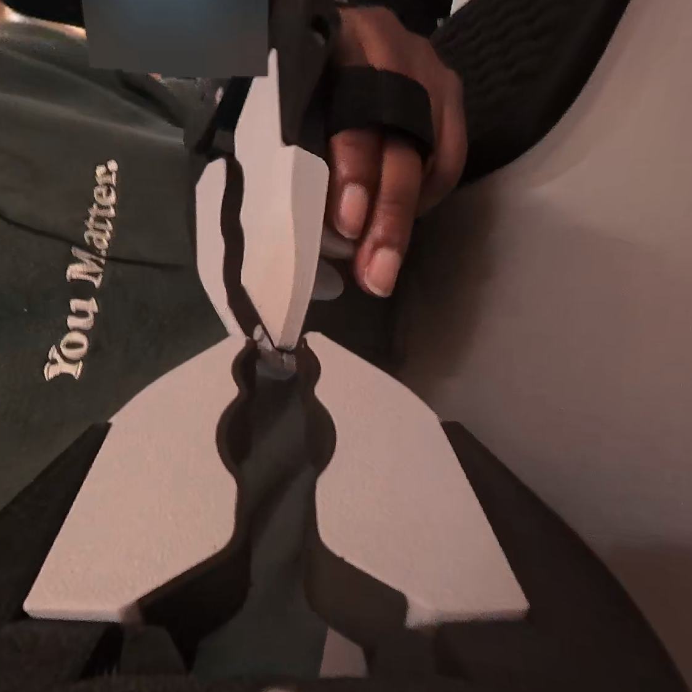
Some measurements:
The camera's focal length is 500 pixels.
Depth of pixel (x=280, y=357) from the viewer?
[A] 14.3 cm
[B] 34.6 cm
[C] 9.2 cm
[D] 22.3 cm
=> [A]
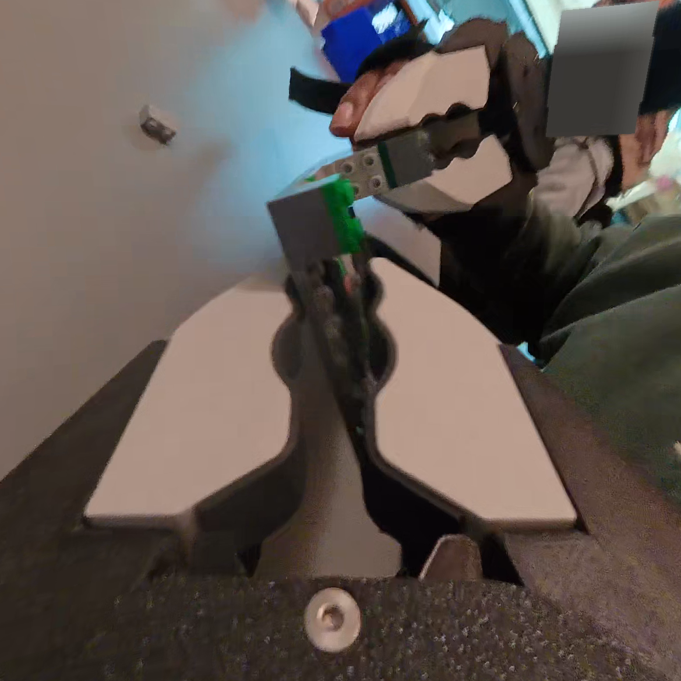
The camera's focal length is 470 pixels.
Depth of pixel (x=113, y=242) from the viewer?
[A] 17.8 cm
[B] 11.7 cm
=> [A]
